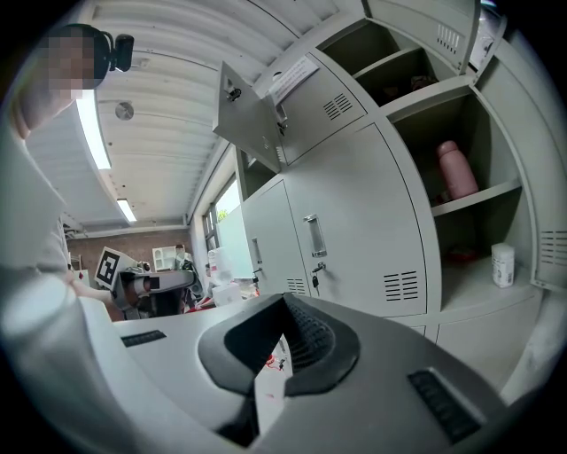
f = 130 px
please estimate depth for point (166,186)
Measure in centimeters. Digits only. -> 225.1
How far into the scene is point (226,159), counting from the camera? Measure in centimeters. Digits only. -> 179.7
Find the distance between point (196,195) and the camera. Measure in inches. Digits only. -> 109.6
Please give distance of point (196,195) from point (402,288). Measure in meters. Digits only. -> 3.590
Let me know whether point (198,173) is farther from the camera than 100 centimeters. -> Yes.
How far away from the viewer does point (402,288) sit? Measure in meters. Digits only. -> 0.206
